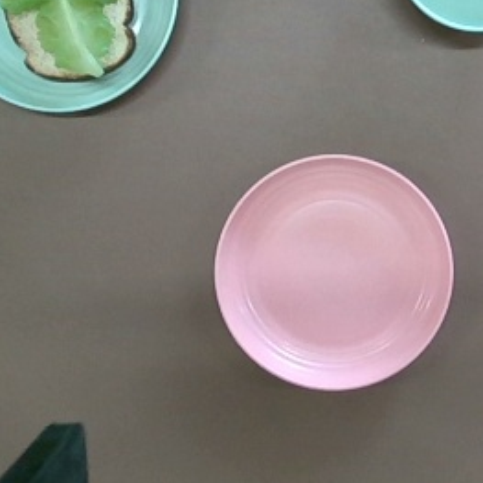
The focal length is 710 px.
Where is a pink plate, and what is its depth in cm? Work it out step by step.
Location: (335, 252)
Endpoints: (215, 273), (452, 273)
Apparent span = 452 − 215 = 237 px
True span ≈ 19.9 cm
Depth = focal length × true span ÷ apparent span = 710 × 19.9 ÷ 237 = 59.6 cm
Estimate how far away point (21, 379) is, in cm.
61.6
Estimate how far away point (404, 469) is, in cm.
62.6
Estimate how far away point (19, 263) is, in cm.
61.3
